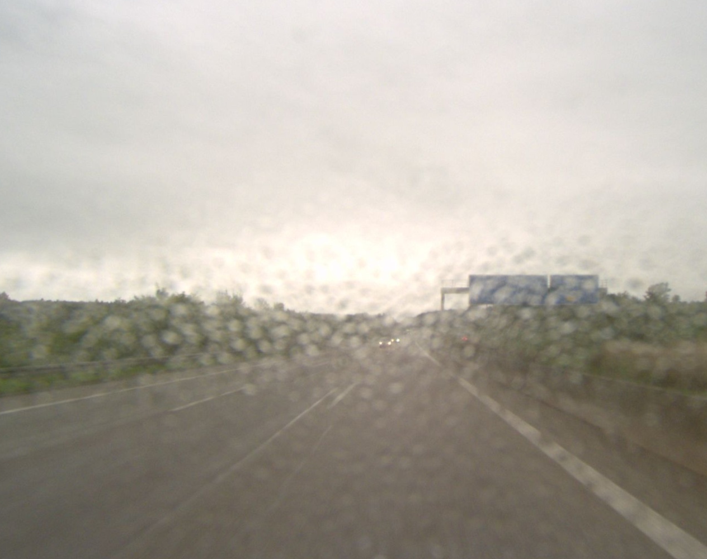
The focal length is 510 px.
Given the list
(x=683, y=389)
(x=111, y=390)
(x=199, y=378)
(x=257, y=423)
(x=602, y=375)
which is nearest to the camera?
(x=683, y=389)

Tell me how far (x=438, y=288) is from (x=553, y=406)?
165 feet

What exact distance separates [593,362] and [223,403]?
9.26 metres

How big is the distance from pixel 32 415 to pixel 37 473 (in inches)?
266

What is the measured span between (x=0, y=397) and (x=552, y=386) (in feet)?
52.4

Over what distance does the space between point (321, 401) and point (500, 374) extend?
6.57m

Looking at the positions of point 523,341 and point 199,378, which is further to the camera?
point 199,378

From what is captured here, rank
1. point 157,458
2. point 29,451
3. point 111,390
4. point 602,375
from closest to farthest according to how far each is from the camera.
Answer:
point 157,458 → point 29,451 → point 602,375 → point 111,390

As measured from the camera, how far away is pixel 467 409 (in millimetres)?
10945

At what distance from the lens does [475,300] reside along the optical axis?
59.2 metres

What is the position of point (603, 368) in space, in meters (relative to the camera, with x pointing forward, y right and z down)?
(8.86, 4.66, 1.63)

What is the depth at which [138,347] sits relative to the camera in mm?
32582

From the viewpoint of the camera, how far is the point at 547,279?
58.4 m

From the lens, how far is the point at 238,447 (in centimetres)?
796

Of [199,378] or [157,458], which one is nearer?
[157,458]

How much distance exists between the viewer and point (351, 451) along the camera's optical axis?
7.29 m

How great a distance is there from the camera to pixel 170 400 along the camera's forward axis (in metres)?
14.7

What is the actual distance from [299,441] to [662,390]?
5542 millimetres

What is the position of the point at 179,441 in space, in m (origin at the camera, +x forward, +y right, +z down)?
(8.64, -2.88, 2.76)

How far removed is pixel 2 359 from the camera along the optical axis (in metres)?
23.1

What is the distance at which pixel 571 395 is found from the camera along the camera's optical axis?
9.15 metres

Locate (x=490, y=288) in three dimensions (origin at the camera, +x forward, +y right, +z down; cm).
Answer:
(5910, 1654, 110)

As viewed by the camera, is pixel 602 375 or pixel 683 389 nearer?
pixel 683 389
